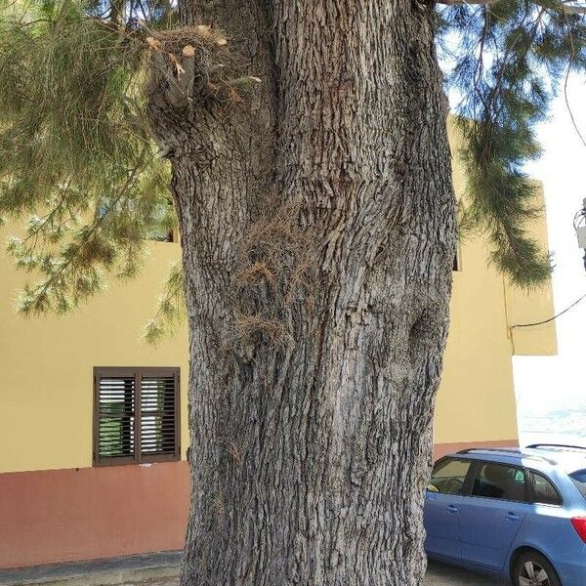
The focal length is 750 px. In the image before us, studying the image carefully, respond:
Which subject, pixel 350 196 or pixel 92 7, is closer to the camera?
pixel 350 196

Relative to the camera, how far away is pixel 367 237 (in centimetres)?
344

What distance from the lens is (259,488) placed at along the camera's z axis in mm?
3277

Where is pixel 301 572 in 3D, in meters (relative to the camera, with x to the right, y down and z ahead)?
(0.04, 1.18, 3.15)

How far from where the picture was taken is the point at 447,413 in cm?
1168

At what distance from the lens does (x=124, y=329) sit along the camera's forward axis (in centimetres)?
923

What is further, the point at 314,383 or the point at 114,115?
the point at 114,115

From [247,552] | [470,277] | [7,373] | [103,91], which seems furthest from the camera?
[470,277]

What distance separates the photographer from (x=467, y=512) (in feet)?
25.2

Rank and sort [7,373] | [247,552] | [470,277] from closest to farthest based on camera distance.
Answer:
[247,552], [7,373], [470,277]

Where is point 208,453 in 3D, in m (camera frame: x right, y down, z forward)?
(-0.40, 0.75, 3.49)

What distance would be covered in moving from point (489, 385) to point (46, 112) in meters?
9.52

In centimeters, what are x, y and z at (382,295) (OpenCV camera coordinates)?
(41, 1, 340)

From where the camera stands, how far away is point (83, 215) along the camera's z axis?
24.0ft

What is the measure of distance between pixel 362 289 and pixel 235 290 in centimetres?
60

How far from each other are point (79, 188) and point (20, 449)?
3.94m

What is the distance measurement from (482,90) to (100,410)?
5.62m

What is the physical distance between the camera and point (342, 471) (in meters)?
3.22

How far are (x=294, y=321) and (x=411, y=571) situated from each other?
1.25 meters

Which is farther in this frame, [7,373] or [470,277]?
[470,277]

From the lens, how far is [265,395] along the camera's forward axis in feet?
11.0

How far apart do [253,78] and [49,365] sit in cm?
594

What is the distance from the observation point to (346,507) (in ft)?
10.5
